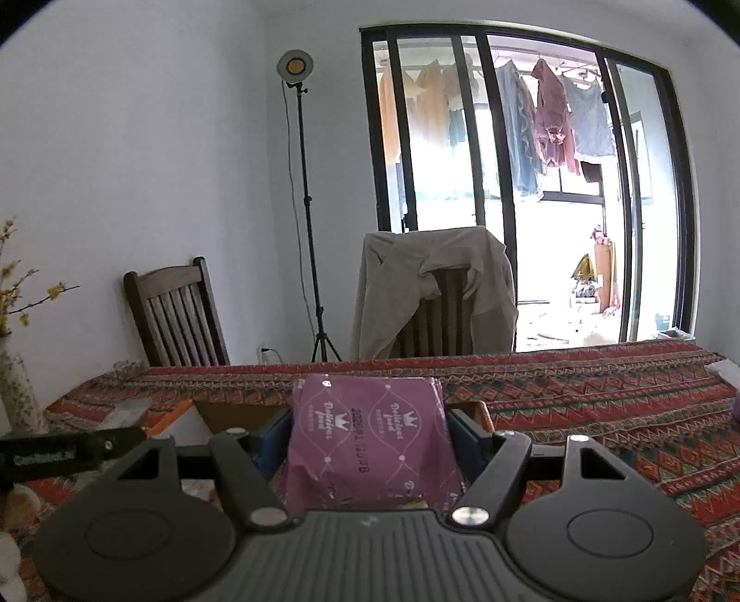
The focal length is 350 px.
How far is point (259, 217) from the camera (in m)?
1.652
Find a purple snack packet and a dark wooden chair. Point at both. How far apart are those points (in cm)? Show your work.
Purple snack packet: pixel (370, 440), depth ≈ 11.5 cm
Dark wooden chair: pixel (176, 320), depth ≈ 94.2 cm
Gap in the image plane ≈ 60.7 cm
Depth gap = 94.2 - 11.5 = 82.7 cm
Distance = √(gap in the image plane² + depth gap²) = √(60.7² + 82.7²) = 102.6 cm
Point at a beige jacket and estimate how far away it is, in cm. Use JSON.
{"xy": [397, 282], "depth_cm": 112.8}
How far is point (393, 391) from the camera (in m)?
0.131
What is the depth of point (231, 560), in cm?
4.2
